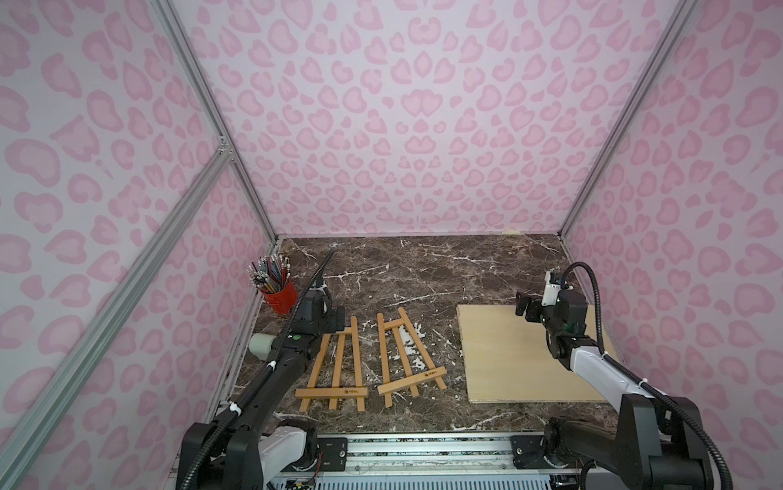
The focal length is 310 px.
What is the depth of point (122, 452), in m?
0.621
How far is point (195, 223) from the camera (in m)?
0.844
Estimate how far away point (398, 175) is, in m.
1.069
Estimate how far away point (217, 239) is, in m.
0.948
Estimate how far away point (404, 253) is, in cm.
117.6
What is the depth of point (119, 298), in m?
0.581
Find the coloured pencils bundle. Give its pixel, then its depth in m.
(271, 273), 0.971 m
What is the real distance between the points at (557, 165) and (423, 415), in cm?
90.4
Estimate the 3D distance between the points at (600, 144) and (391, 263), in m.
0.798
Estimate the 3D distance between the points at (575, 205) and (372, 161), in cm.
76.8
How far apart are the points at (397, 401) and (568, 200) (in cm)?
94.3
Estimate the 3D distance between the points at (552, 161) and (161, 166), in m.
1.127
